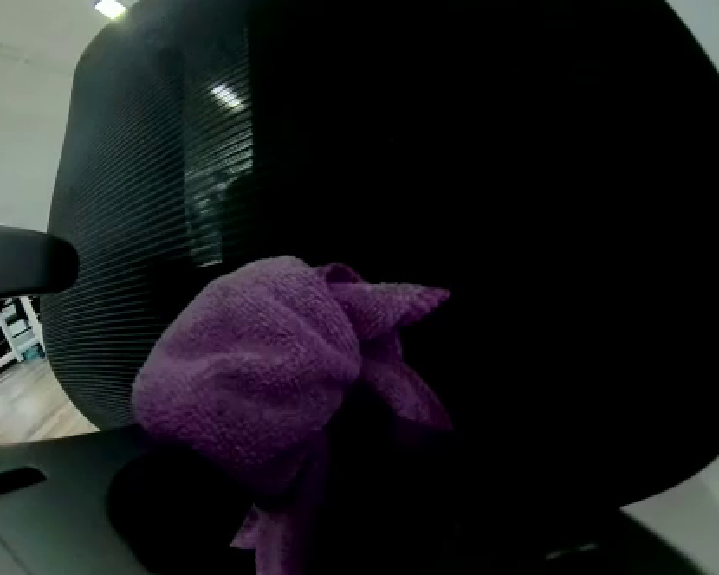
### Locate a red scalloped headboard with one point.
I can't tell, because I don't see any red scalloped headboard.

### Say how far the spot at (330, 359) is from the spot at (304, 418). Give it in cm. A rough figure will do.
Close to 2 centimetres.

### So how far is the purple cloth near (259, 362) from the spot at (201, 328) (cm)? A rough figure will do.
My estimate is 2 centimetres.

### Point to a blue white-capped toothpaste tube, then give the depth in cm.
I can't find the blue white-capped toothpaste tube in this picture.

